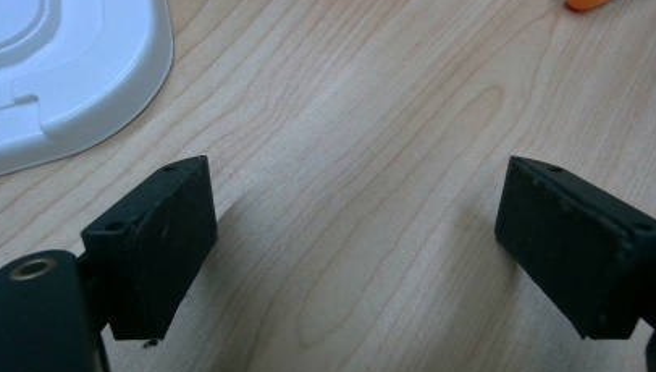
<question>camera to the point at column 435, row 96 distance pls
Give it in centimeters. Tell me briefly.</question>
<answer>The depth of the point at column 435, row 96 is 11.9 centimeters.</answer>
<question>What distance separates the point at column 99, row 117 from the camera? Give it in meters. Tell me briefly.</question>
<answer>The point at column 99, row 117 has a depth from the camera of 0.106 meters.</answer>
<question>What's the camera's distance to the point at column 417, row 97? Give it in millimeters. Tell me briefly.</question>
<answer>The point at column 417, row 97 sits 119 millimeters from the camera.</answer>
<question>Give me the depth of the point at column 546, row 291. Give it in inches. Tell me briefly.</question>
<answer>The estimated depth of the point at column 546, row 291 from the camera is 2.7 inches.</answer>
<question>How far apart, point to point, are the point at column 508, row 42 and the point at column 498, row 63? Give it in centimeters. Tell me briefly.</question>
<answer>Straight-line distance, the point at column 508, row 42 to the point at column 498, row 63: 1.2 centimeters.</answer>
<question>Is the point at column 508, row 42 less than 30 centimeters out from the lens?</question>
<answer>Yes.</answer>
